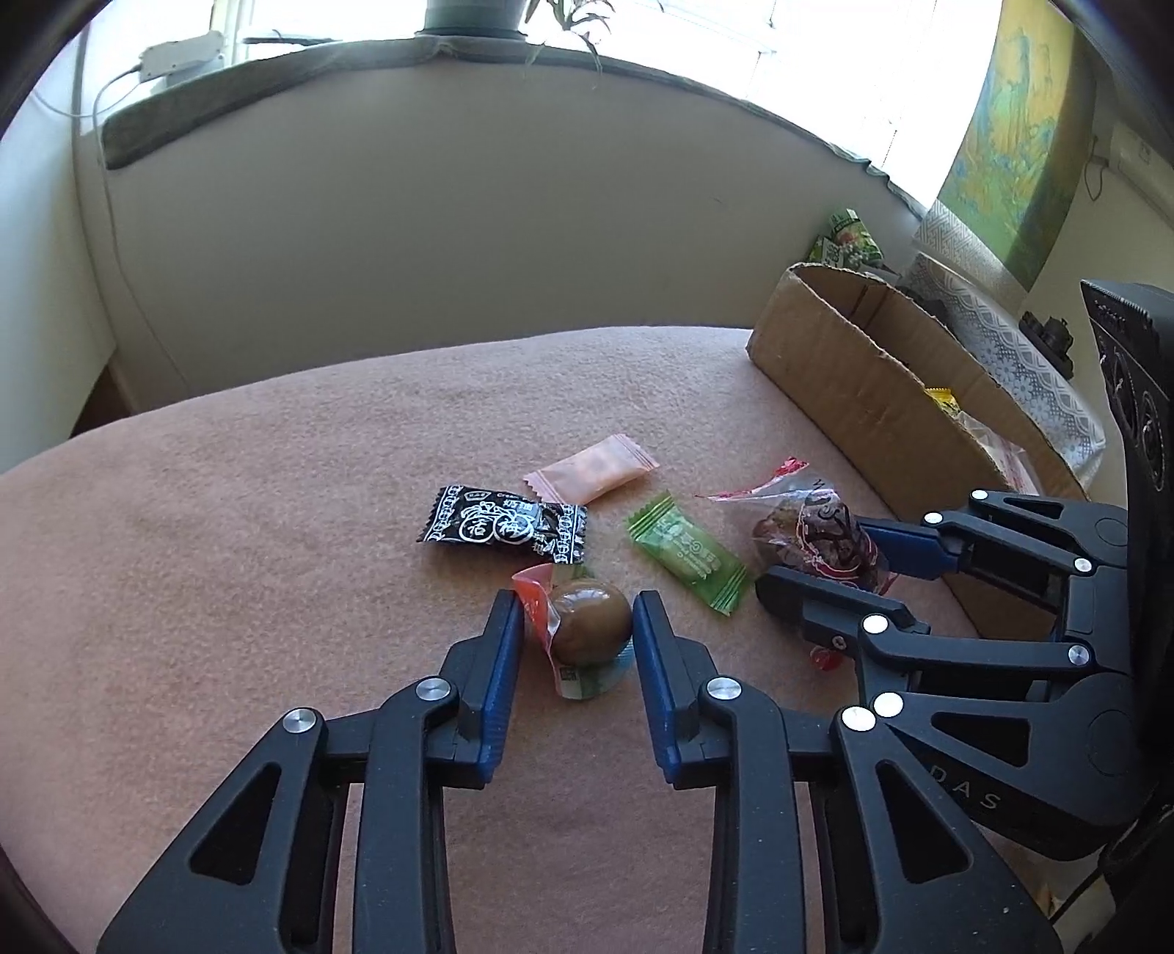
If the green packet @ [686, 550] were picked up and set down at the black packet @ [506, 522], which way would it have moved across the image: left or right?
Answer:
Left
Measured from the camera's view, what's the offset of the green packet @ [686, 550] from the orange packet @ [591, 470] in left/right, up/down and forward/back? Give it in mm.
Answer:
32 mm to the right, then 28 mm down, then 15 mm back
